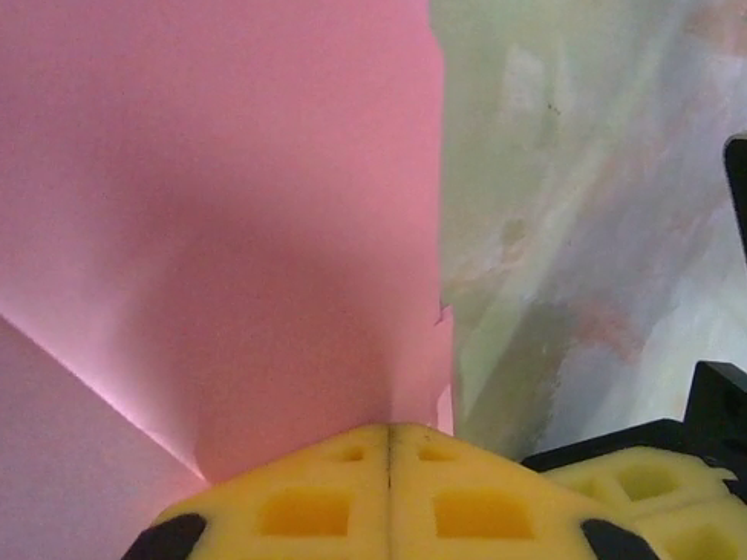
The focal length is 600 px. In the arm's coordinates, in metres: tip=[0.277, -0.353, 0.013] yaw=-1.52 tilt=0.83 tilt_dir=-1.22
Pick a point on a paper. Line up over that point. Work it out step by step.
Paper: pixel (169, 167)
Spot straight below the gripper: (389, 417)
Gap right in the picture ≈ -0.033 m
Gap up in the picture ≈ 0.045 m
Picture right, in the arm's axes = (cos(yaw), sin(yaw)) = (cos(-1.52), sin(-1.52)) = (0.051, -0.999)
Picture up, in the arm's axes = (-sin(yaw), cos(yaw)) = (0.999, 0.051)
Move = gap right × picture right + gap up × picture up = -0.033 × (0.051, -0.999) + 0.045 × (0.999, 0.051) = (0.043, 0.035) m
Goal = tip + move = (0.277, -0.353) + (0.043, 0.035) = (0.320, -0.318) m
Distance to move = √(0.043² + 0.035²) = 0.055 m
Lined up before moving (within 0.02 m)? 0.055 ≥ 0.02, so no
